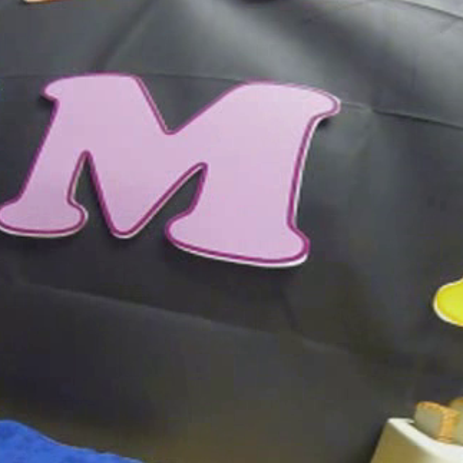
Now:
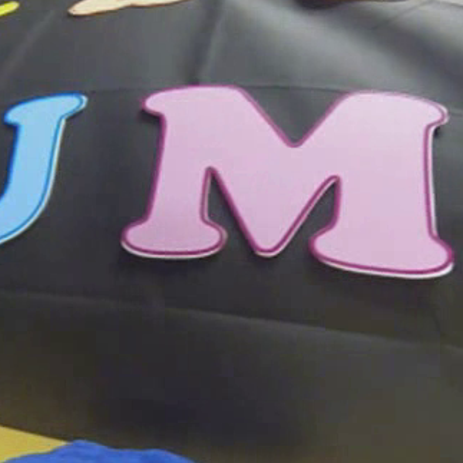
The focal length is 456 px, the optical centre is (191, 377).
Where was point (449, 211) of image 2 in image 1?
[315, 202]
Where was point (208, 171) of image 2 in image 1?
[83, 154]
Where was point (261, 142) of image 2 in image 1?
[140, 128]
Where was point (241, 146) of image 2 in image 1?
[120, 132]
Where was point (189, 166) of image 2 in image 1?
[68, 150]
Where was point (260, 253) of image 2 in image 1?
[116, 234]
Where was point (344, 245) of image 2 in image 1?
[199, 231]
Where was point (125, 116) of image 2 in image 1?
[26, 100]
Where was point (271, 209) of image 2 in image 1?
[134, 193]
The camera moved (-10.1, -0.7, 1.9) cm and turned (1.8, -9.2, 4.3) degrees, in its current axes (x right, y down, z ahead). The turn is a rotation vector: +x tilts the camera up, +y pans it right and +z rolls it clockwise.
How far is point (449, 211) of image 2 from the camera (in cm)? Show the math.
Match in image 1: (315, 202)
Lens distortion: too large to triangulate
Depth by eye ≈ 45.6 cm
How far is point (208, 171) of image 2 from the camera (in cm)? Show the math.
Match in image 1: (83, 154)
Lens distortion: too large to triangulate
Depth by eye ≈ 53.6 cm
